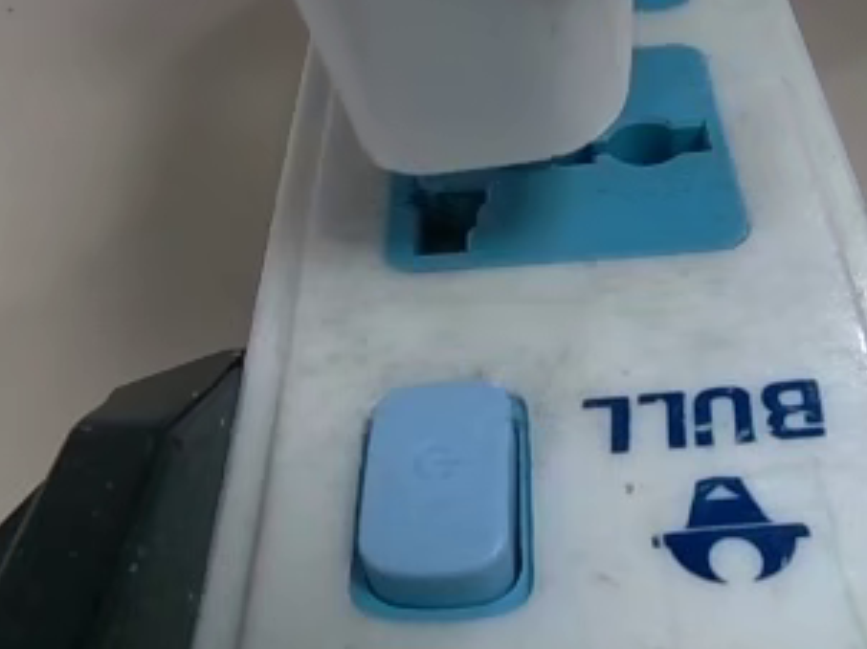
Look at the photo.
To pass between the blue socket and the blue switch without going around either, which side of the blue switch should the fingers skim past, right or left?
Right.
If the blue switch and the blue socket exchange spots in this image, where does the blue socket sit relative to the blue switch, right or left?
Left.
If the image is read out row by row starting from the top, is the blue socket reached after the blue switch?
No.
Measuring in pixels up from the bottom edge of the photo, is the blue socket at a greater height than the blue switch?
Yes.
